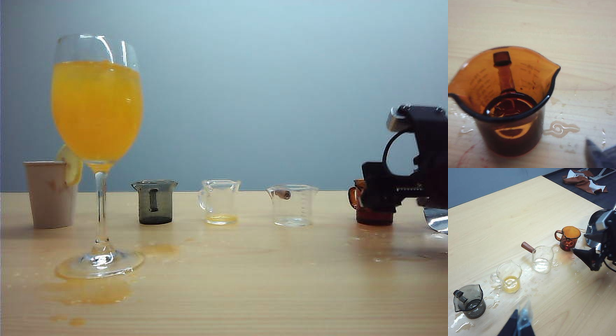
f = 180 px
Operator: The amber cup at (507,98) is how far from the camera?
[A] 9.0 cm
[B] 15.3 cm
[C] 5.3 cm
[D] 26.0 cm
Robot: [B]
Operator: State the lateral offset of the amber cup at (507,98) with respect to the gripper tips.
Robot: left by 0.9 cm
